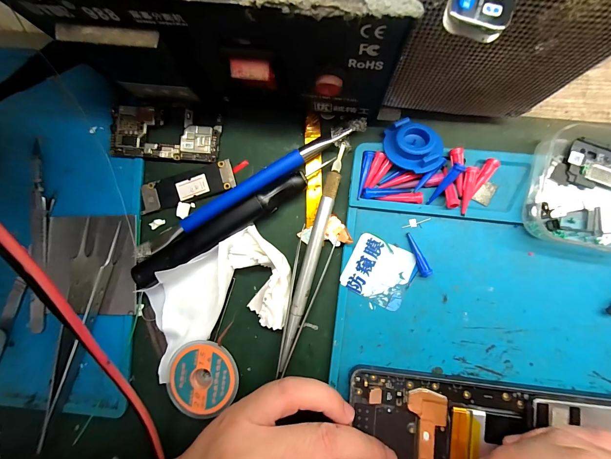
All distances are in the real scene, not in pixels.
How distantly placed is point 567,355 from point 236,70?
9.24 inches

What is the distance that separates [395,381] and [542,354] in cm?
8.6

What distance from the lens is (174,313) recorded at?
181 millimetres

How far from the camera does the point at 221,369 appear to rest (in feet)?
0.548

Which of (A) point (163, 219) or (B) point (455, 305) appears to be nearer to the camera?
(B) point (455, 305)

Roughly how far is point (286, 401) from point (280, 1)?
6.81 inches

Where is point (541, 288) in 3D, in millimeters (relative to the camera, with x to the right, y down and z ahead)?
(138, 35, 159)

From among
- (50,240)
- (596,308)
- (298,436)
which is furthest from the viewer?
(50,240)

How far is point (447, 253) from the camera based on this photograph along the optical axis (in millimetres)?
165

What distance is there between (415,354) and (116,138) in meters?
0.236

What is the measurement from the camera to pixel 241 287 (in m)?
0.182

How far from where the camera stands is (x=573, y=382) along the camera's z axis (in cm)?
15.6

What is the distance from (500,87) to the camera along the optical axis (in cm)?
13.8

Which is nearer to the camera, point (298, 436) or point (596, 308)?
point (298, 436)

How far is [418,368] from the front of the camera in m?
0.164

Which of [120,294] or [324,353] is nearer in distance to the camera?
[324,353]

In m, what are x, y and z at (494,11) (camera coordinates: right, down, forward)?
(0.055, -0.064, 0.079)

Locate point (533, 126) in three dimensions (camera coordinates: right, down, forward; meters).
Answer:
(0.138, -0.063, 0.165)

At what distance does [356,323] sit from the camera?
0.169 m

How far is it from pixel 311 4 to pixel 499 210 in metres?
0.146

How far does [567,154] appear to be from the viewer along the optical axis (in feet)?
0.502

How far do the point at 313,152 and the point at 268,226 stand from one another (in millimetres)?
55

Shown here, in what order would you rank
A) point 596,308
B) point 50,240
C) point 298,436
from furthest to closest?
point 50,240 → point 596,308 → point 298,436
